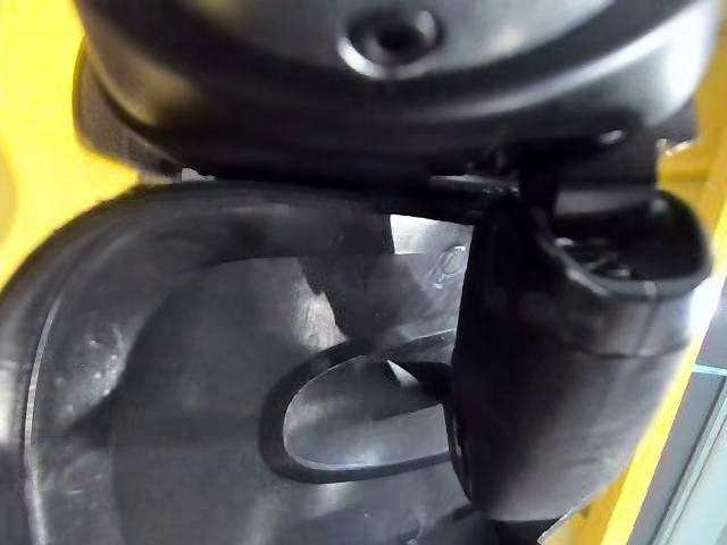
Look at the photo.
Now determine: the surface at (186, 458) or the surface at (18, 475), which is farther from the camera?
the surface at (186, 458)
Okay, the surface at (490, 22) versus the surface at (141, 311): which one's closer to the camera?
the surface at (490, 22)
What's the distance to the surface at (73, 284) from the camera position?
about 5.9 centimetres
Checking: how far is the surface at (141, 311) from the surface at (67, 333)?
about 1.2 centimetres
Please determine how far apart the surface at (490, 22) and the surface at (646, 98) are.
about 2.7 centimetres
Work out how far the surface at (67, 333) is from the camera's viewpoint.
about 6.2 centimetres
